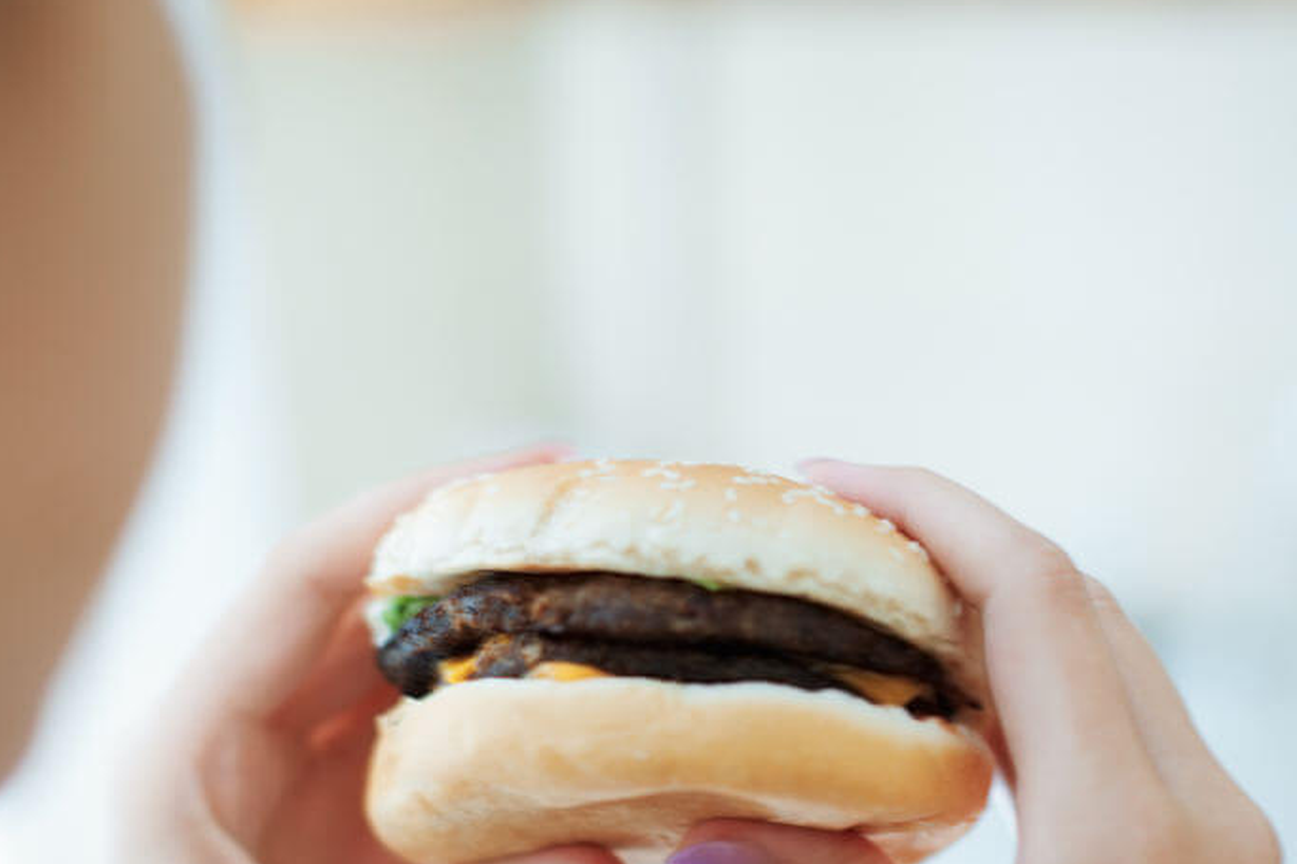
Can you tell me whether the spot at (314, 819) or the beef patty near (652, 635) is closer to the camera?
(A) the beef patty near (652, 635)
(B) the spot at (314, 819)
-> A
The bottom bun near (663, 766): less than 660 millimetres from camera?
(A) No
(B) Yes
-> B
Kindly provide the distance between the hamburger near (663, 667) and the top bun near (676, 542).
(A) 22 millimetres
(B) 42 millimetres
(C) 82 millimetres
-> A
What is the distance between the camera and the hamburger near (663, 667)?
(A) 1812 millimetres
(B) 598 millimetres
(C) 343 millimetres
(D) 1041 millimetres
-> C
